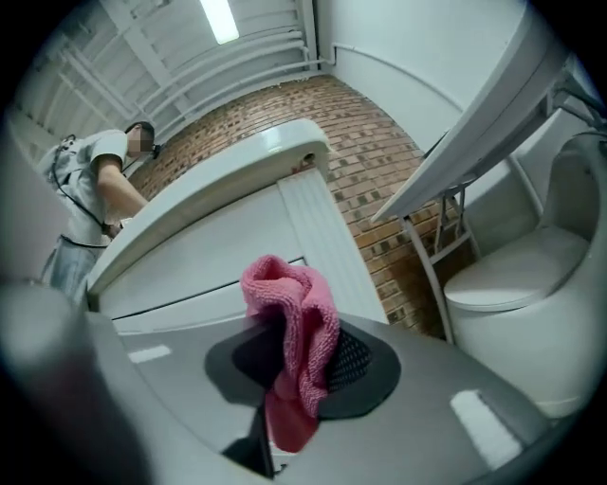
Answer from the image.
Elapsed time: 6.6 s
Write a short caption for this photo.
A fisheye view of a gripper holding a pink cloth, with white furniture and a person nearby.

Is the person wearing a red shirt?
No, the person's shirt is a pale, light colour.

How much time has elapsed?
The elapsed time is 6.6 s.

Along the viewing direction, how far away is the cloth @ (296, 326)?
7.0 cm from the camera.

How far off is the surface at (338, 163) from whoever took this picture?
Approximately 68.0 cm.

How far is the surface at (349, 279) from me, looking through this camera?
The surface at (349, 279) sits about 12.3 cm away.

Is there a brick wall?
Yes, there is.

